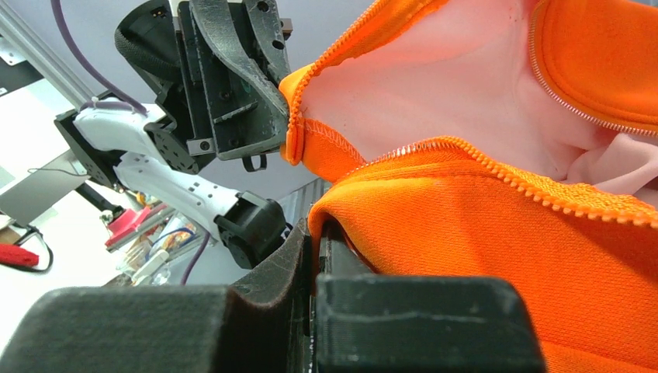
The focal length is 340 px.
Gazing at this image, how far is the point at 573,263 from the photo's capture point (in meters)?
0.115

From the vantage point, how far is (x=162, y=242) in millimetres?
1010

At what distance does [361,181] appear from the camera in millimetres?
134

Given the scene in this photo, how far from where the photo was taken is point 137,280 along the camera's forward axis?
33.91 inches

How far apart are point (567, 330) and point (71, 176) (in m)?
1.162

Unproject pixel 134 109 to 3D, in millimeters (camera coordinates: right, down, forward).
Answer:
(-239, -89, 398)

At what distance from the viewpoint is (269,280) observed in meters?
0.081

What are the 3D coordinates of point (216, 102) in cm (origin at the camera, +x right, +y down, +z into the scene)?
(-7.3, -5.0, 20.6)

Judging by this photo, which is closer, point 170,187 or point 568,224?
point 568,224

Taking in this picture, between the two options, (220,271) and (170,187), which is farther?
(220,271)

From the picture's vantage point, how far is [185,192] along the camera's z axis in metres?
0.467

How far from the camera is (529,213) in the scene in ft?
0.398

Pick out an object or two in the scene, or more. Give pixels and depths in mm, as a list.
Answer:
- orange fabric (481, 257): 121 mm

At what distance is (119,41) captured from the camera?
0.879ft

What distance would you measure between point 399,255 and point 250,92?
121 millimetres

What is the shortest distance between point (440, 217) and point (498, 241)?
0.023 m

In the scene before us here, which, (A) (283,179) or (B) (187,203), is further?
(A) (283,179)

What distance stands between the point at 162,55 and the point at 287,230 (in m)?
0.310
